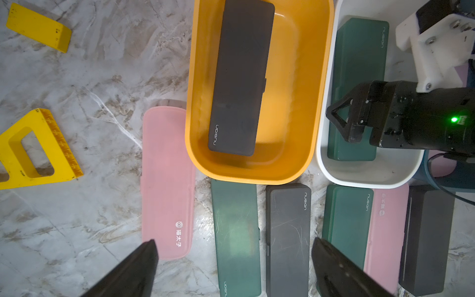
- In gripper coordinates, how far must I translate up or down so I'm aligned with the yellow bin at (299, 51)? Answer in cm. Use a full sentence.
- In the gripper's own frame, the vertical correction needed to align with the yellow bin at (299, 51) is 10.4 centimeters up.
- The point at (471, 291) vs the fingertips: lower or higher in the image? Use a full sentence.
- The point at (471, 291) is lower in the image.
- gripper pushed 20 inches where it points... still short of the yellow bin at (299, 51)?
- No
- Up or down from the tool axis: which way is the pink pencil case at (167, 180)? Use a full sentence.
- For pointing at the pink pencil case at (167, 180), the required vertical shift in the gripper frame is down.
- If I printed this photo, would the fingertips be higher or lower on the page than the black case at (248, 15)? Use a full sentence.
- In the photo, the fingertips appear lower than the black case at (248, 15).
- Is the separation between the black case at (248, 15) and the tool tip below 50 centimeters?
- Yes
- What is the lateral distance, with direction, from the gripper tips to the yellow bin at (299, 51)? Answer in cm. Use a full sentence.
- For the fingers to line up with the yellow bin at (299, 51), the hand should shift 9.8 centimeters to the right.
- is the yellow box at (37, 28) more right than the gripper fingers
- No
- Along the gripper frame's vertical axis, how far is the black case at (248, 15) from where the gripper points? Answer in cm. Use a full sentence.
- The TCP, moving up or down in the gripper's frame to center on the black case at (248, 15), needs to go 14.1 centimeters up.
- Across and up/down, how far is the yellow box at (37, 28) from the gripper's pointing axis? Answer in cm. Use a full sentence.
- Aligning the claw with the yellow box at (37, 28) in the end effector's frame takes 24.7 centimeters to the left and 12.6 centimeters up.
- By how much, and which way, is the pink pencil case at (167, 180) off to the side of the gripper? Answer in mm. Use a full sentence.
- The TCP must translate sideways to align with the pink pencil case at (167, 180), by 101 millimeters to the left.
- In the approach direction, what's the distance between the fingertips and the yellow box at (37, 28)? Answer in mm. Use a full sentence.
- The remaining forward travel before the fingers are even with the yellow box at (37, 28) is 191 millimeters.
